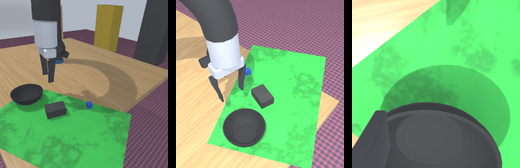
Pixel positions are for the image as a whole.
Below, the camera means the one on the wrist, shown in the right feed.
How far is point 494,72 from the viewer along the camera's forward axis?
0.592 ft

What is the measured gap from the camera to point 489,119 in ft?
0.662

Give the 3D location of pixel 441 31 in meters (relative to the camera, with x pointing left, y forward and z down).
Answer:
(-0.004, 0.166, -0.040)

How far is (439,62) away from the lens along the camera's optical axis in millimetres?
177

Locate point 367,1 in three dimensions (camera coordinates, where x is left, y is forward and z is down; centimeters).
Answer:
(4.9, 15.8, -5.8)

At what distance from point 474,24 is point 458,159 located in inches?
5.07

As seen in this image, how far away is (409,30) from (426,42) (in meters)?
0.015

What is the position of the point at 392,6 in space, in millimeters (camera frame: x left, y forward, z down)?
(31, 159, -56)

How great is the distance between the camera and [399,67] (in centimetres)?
18.0

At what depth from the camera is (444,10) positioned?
159 millimetres

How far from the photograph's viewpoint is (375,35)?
0.169m

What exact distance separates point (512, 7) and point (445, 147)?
0.136 metres

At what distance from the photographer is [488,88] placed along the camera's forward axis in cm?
18.7

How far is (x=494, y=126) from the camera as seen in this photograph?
20.5 cm

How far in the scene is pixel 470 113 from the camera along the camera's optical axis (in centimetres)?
19.9
